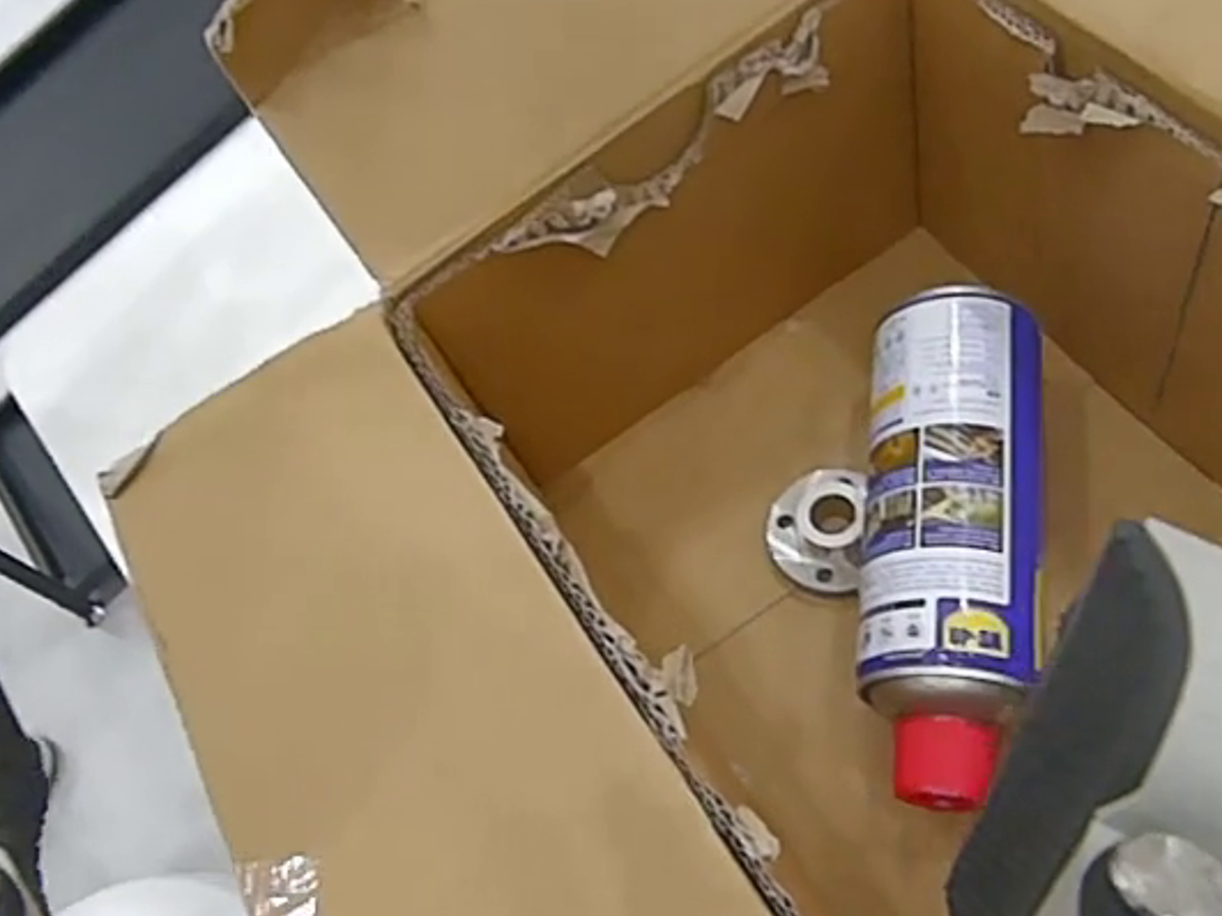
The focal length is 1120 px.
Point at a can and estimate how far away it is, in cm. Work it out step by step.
Position in the image: (953, 394)
Edges: (942, 809), (962, 287)
Apparent span = sqrt((962 - 942)^2 + (809 - 287)^2) = 522 px
Physical span: about 19.7 cm
Distance = focal length * physical span / apparent span = 1120 * 19.7 / 522 = 42.3 cm
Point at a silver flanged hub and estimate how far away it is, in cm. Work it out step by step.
Position in the image: (820, 512)
Edges: (809, 590), (818, 471)
Apparent span = sqrt((818 - 809)^2 + (590 - 471)^2) = 119 px
Physical span: about 5.1 cm
Distance = focal length * physical span / apparent span = 1120 * 5.1 / 119 = 48.0 cm
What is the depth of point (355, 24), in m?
0.418
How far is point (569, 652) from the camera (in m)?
0.313
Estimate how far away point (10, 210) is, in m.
1.091
